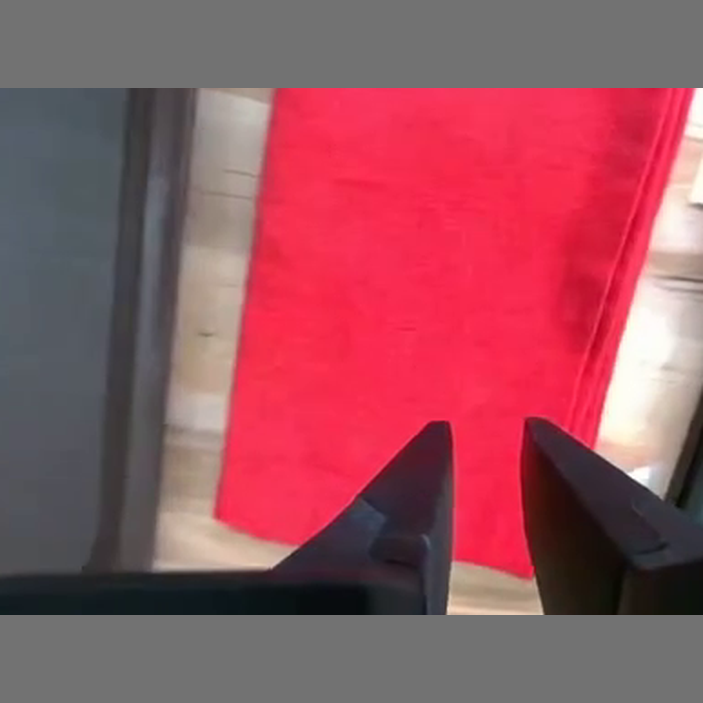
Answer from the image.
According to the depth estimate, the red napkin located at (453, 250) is 17cm from the camera.
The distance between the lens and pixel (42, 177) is 17cm.
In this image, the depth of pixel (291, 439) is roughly 19cm.
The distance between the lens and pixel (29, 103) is 17cm.
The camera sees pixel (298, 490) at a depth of 20cm.
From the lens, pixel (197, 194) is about 18cm away.
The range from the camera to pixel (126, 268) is 18cm.
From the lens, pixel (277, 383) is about 19cm away.
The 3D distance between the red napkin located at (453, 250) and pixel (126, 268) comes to 10cm.
